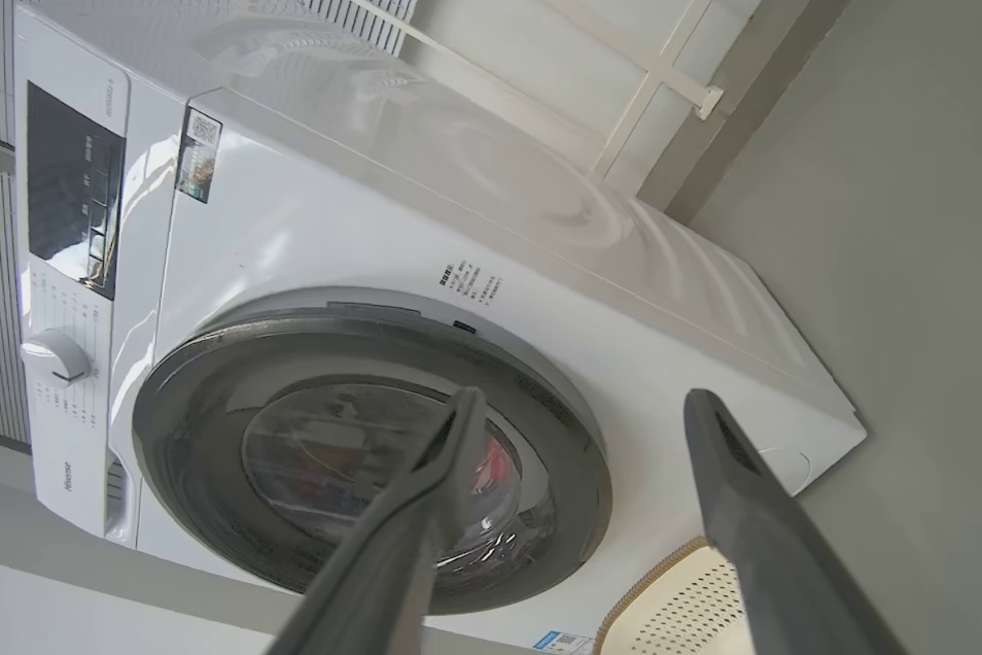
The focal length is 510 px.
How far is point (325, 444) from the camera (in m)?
0.546
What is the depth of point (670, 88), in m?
1.112
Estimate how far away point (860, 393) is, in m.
0.595
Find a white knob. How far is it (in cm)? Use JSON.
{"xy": [58, 356], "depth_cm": 44.5}
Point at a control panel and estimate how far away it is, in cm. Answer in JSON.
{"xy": [75, 190], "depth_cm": 38.1}
